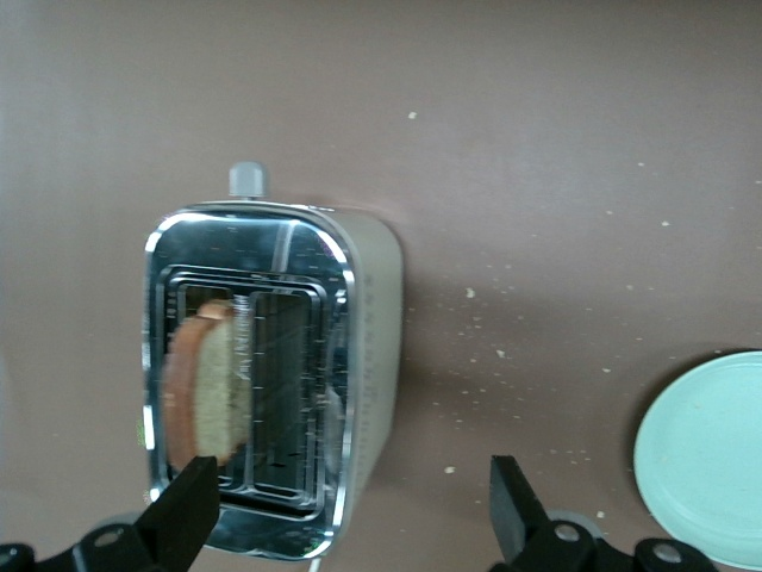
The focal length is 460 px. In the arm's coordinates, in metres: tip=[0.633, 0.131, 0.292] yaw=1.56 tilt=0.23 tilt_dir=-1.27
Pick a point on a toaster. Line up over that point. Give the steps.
Toaster: at (307, 277)
Where the gripper would land: (442, 305)
Offset right in the picture ≈ -0.064 m
Offset up in the picture ≈ 0.051 m
Picture right, in the arm's axes = (cos(yaw), sin(yaw)) = (cos(1.56), sin(1.56)) = (0.011, 1.000)
Picture up, in the arm's axes = (-sin(yaw), cos(yaw)) = (-1.000, 0.011)
Move = offset right · picture right + offset up · picture up = -0.064 · (0.011, 1.000) + 0.051 · (-1.000, 0.011) = (-0.052, -0.063) m
New position = tip + move = (0.633, 0.131) + (-0.052, -0.063) = (0.581, 0.068) m
Length of the move = √((-0.052)² + (-0.063)²) = 0.082 m
Already lined up (within 0.02 m)? 0.082 ≥ 0.02, so no
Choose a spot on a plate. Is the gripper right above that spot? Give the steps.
Plate: at (699, 434)
Where the gripper would land: (442, 305)
Offset right in the picture ≈ 0.235 m
Offset up in the picture ≈ -0.115 m
Picture right, in the arm's axes = (cos(yaw), sin(yaw)) = (cos(1.56), sin(1.56)) = (0.011, 1.000)
Picture up, in the arm's axes = (-sin(yaw), cos(yaw)) = (-1.000, 0.011)
Move = offset right · picture right + offset up · picture up = 0.235 · (0.011, 1.000) + (-0.115) · (-1.000, 0.011) = (0.118, 0.234) m
New position = tip + move = (0.633, 0.131) + (0.118, 0.234) = (0.751, 0.365) m
Length of the move = √(0.118² + 0.234²) = 0.262 m
Lined up (within 0.02 m)? 0.262 ≥ 0.02, so no
